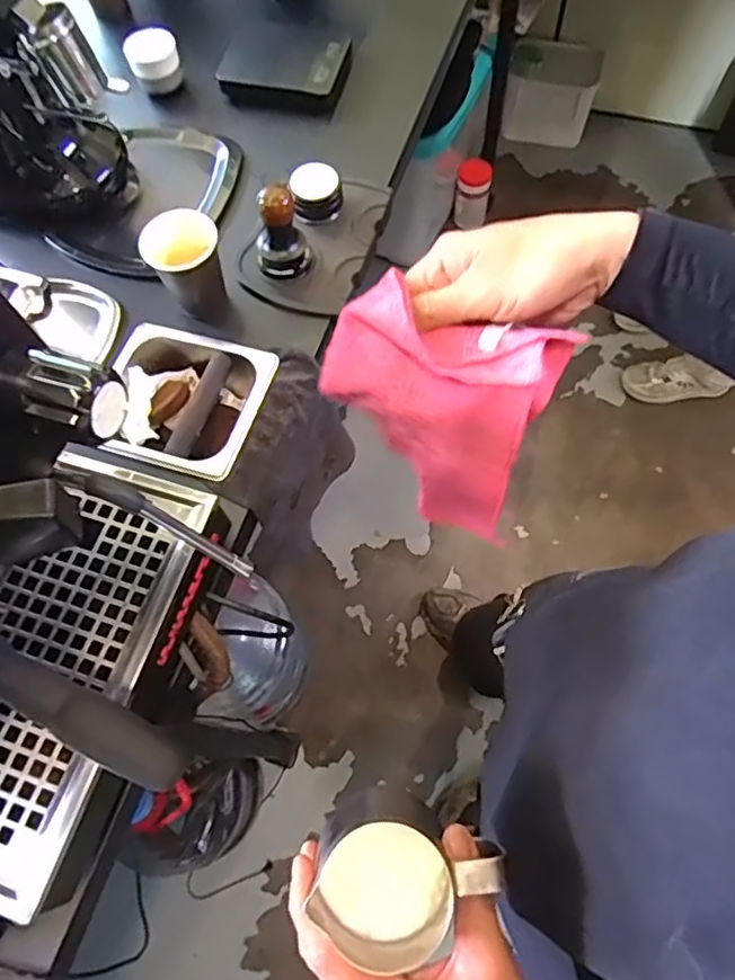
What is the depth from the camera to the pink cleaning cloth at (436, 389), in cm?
45.3
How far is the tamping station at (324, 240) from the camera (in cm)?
72.2
